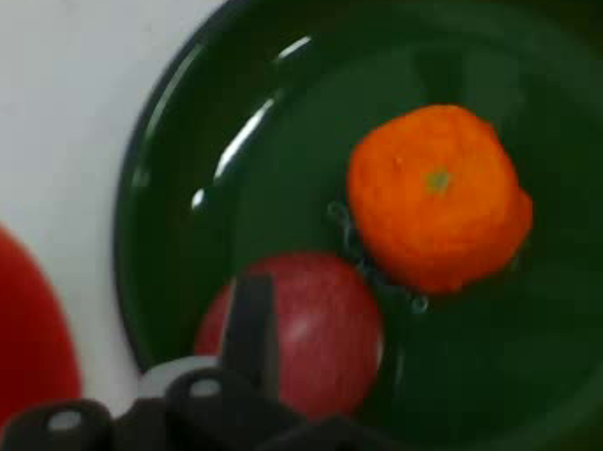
(1) I'd like to know the distance between the orange at 438,199 and the green plate at 595,349. (Unit: cm)
Solution: Somewhere around 7.9 cm.
(2) the orange at 438,199 how wide
(Unit: cm)
Solution: Approximately 5.5 cm.
